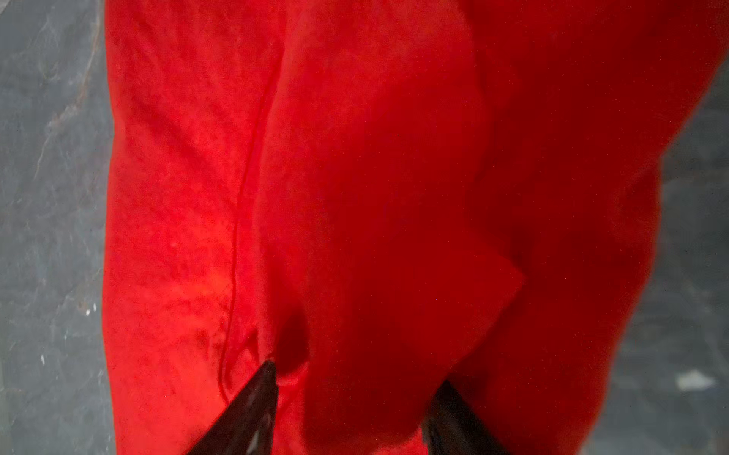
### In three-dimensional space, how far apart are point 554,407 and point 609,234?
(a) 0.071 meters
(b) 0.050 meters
(b) 0.050 meters

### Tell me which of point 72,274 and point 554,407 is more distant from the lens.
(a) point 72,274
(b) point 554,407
(a) point 72,274

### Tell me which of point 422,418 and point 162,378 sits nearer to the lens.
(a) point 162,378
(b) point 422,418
(b) point 422,418

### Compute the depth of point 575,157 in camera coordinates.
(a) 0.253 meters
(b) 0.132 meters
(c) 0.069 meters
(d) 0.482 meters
(c) 0.069 meters

